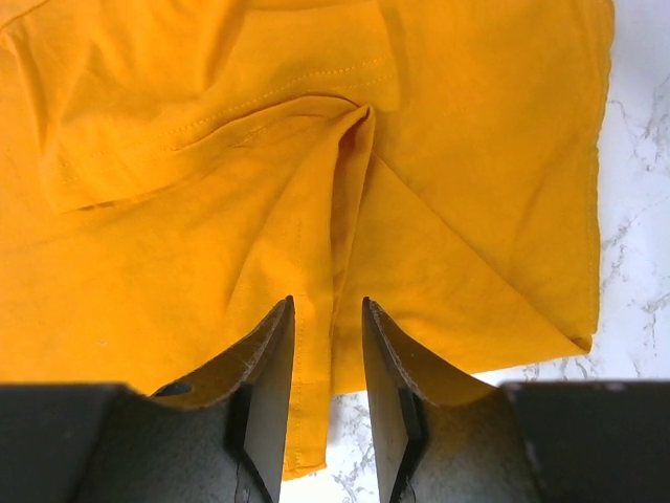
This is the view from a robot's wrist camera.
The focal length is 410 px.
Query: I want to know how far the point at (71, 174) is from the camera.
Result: 177 mm from the camera.
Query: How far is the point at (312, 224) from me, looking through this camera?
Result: Approximately 166 mm.
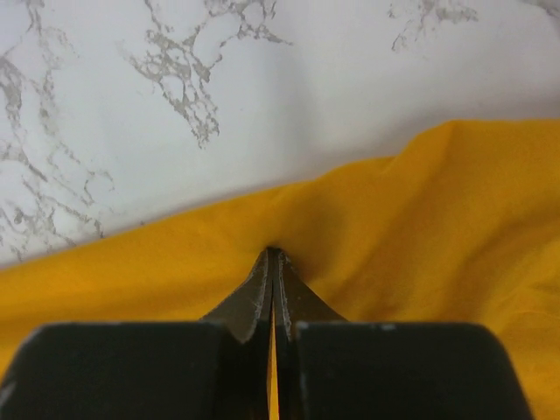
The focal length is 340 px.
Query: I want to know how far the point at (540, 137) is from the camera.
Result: 129 mm from the camera.
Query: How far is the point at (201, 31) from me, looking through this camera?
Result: Approximately 141 mm.
